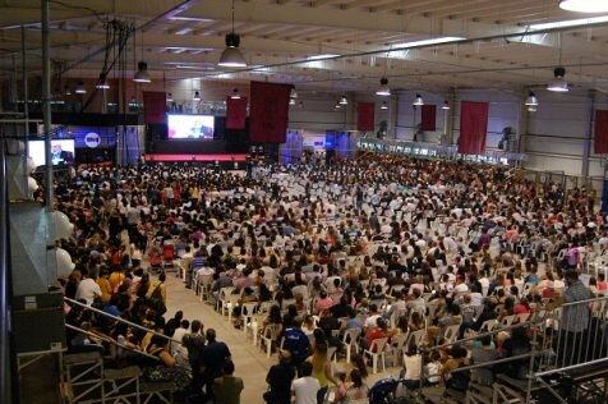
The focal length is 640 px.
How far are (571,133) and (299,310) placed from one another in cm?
2394

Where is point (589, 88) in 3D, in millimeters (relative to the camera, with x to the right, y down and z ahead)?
(12937, -5128, 28579)

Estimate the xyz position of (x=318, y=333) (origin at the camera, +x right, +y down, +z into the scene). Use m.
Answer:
(0.19, 1.70, 8.31)

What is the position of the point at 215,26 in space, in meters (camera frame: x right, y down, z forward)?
(-2.13, -4.24, 15.78)

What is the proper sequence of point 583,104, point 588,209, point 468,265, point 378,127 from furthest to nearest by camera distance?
point 378,127
point 583,104
point 588,209
point 468,265

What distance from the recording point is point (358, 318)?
10104mm

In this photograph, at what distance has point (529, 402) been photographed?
6.45 metres

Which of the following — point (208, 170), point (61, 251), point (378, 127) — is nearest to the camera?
point (61, 251)

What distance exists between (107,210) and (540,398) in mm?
15513

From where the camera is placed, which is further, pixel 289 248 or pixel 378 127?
pixel 378 127

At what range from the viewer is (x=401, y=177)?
32.0 metres

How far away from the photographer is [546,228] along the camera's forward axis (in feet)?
61.9

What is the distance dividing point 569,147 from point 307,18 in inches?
862

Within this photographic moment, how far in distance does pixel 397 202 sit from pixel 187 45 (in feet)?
30.4

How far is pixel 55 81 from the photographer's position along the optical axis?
29136 millimetres

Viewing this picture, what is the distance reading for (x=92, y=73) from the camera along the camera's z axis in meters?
35.2

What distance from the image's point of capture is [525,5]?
36.5ft

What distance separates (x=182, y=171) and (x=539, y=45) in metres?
21.8

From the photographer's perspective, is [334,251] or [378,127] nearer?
[334,251]

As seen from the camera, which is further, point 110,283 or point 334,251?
point 334,251

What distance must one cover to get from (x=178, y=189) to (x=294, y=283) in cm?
1352

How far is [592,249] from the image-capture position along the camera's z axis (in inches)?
666

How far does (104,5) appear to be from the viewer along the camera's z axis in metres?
10.9
